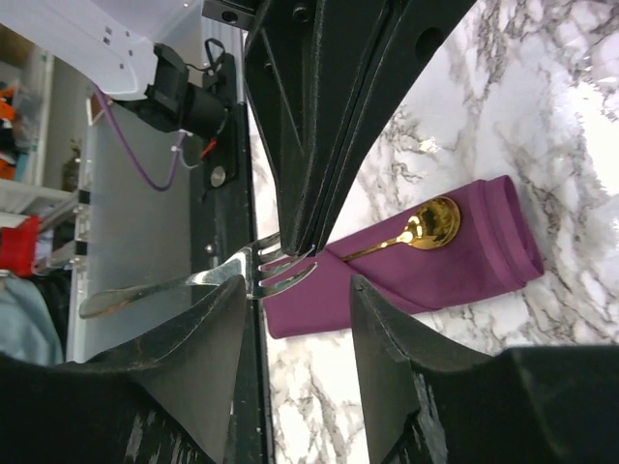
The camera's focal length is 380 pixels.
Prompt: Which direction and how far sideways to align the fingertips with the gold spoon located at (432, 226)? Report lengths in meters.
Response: Approximately 0.102 m right.

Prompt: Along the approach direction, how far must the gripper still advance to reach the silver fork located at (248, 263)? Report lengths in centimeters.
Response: 1.5 cm forward.

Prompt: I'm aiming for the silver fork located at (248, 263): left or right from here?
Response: Left, I think.

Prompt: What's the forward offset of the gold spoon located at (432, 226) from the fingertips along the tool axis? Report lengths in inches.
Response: It's 4.5 in.

